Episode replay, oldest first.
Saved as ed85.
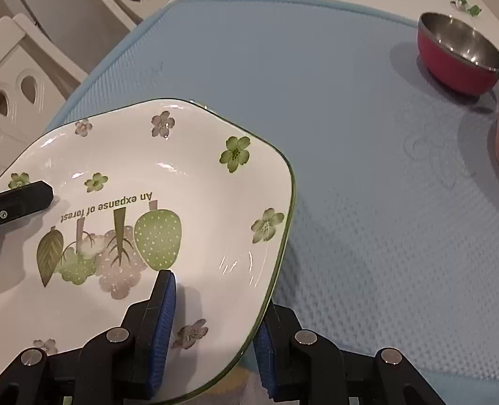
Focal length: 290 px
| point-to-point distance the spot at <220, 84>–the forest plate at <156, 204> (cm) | 19.8 |
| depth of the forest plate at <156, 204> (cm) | 15.5 |
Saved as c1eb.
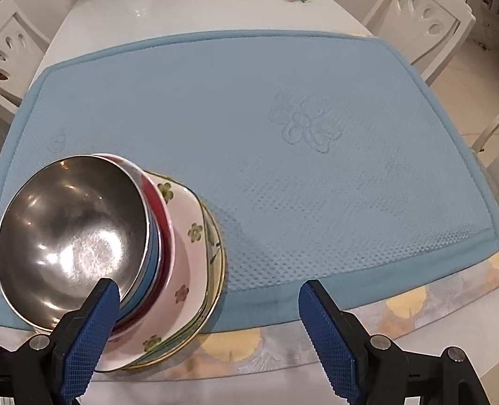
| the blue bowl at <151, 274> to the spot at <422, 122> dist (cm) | 45.4 |
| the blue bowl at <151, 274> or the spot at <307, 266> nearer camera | blue bowl at <151, 274> |
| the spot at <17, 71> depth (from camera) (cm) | 47.3 |
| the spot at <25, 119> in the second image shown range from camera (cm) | 36.3 |
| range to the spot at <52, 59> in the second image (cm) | 47.4 |
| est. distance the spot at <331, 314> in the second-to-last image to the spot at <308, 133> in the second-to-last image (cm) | 15.4 |
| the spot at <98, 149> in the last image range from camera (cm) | 33.4 |
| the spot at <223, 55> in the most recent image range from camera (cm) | 44.4 |
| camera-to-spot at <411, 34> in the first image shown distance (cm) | 32.3 |
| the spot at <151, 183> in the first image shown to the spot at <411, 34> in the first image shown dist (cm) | 41.6 |
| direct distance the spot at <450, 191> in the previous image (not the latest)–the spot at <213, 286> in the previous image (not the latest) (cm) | 22.0 |
